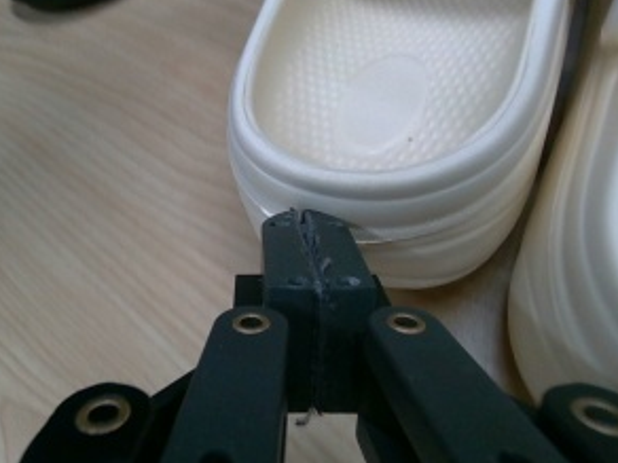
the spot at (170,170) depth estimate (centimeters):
20
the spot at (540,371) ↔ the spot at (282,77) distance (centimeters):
11
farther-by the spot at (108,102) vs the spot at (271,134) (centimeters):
10
